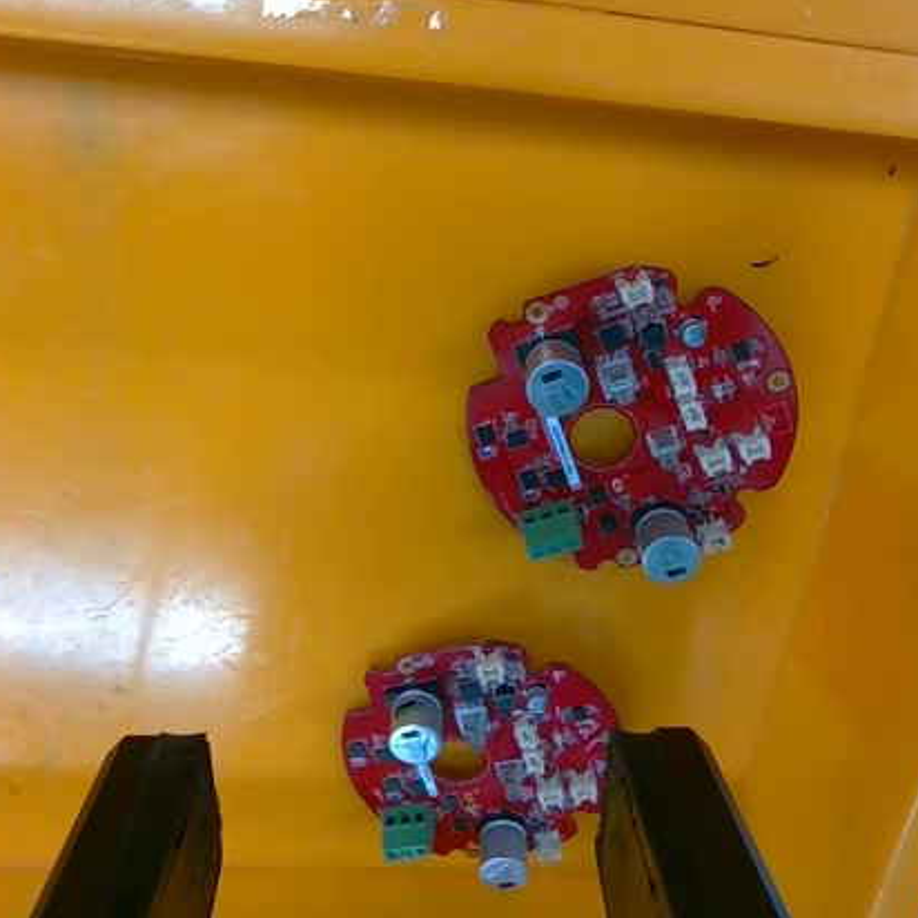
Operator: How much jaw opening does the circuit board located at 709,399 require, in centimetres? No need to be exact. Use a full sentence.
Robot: To grasp the circuit board located at 709,399, the gripper must open about 9 centimetres.
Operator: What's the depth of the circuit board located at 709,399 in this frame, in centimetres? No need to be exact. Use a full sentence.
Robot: The estimated depth of the circuit board located at 709,399 from the camera is 24 centimetres.
